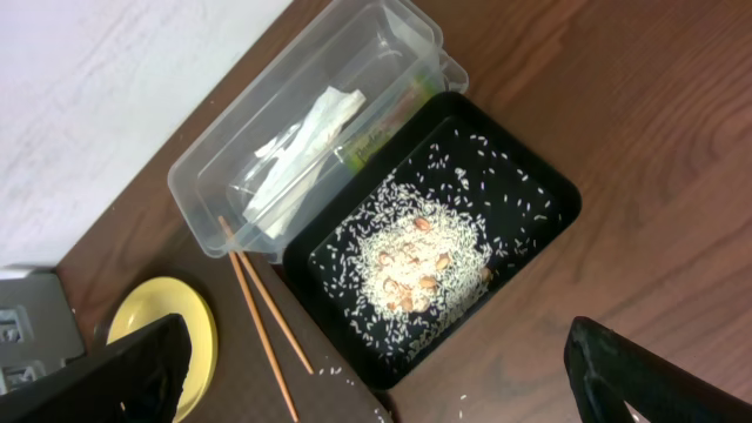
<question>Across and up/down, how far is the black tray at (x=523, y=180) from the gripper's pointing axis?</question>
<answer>Shift 0.151 m right and 0.062 m down.</answer>
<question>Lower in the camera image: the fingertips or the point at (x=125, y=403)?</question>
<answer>In the camera image, the point at (x=125, y=403) appears lower than the fingertips.</answer>
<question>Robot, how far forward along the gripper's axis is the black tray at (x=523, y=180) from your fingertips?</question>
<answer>Around 0.294 m to go.</answer>
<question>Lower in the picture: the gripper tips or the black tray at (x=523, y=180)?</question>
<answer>The gripper tips are lower in the picture.</answer>
